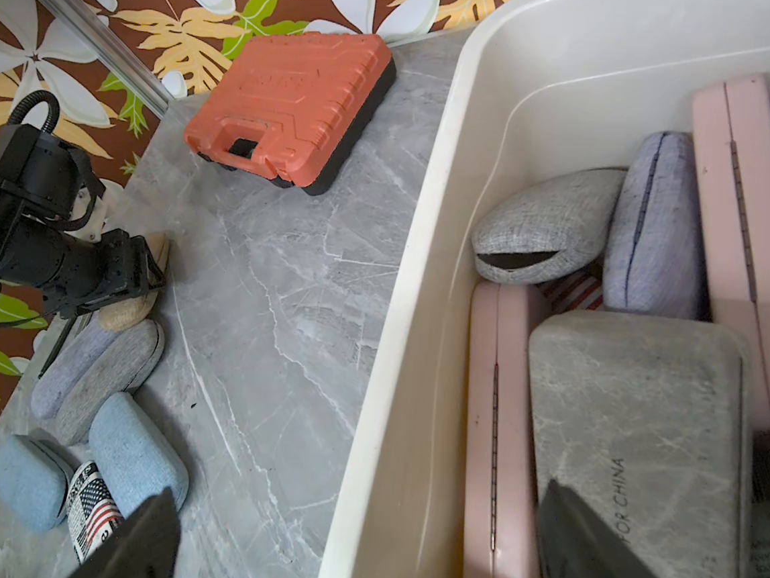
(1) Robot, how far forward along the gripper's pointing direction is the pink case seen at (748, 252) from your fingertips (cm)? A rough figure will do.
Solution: Approximately 11 cm
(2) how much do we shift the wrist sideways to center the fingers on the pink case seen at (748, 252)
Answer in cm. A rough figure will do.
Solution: 17 cm right
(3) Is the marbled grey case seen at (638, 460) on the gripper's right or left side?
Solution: Right
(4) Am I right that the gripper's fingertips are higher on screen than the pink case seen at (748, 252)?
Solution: Nope
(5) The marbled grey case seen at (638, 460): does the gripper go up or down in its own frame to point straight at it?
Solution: Down
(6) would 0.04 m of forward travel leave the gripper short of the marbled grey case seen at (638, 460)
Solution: Yep
